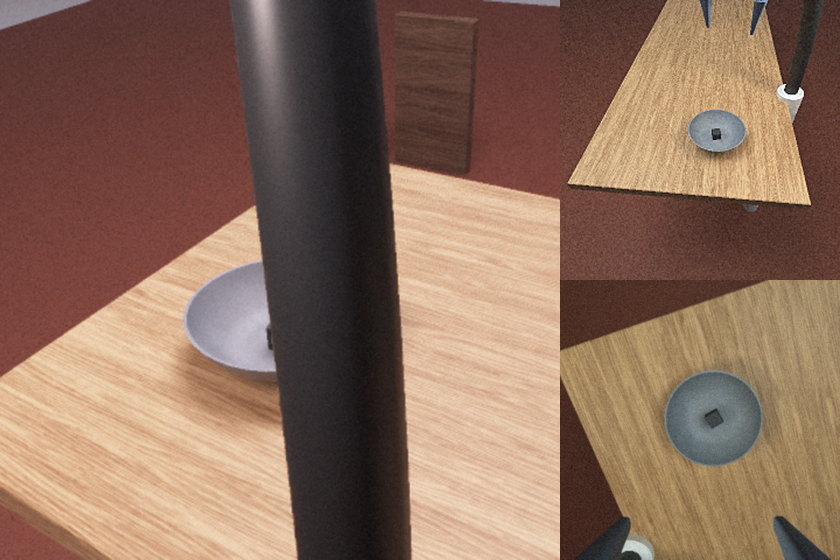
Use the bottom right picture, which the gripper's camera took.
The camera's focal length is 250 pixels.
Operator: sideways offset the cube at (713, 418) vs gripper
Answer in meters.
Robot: Right 0.017 m
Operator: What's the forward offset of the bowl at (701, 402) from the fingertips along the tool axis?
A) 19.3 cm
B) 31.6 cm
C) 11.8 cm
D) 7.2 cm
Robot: B
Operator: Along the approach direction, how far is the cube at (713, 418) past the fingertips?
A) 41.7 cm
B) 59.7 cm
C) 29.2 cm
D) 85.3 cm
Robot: C
